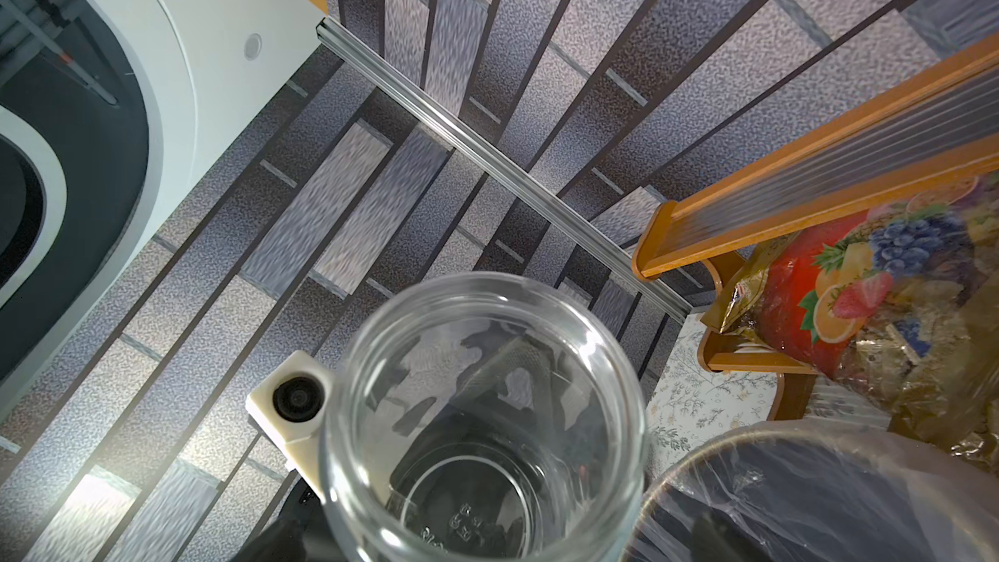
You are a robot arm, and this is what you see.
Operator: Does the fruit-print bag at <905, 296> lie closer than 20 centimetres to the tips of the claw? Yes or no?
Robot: No.
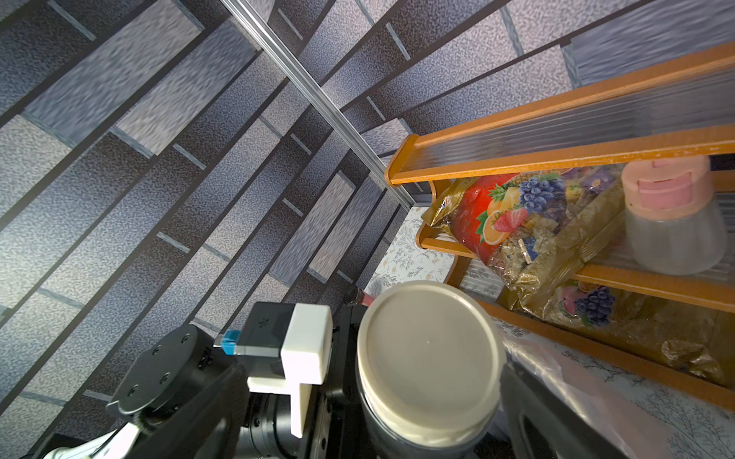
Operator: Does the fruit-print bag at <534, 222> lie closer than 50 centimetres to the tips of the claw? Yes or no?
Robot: Yes.
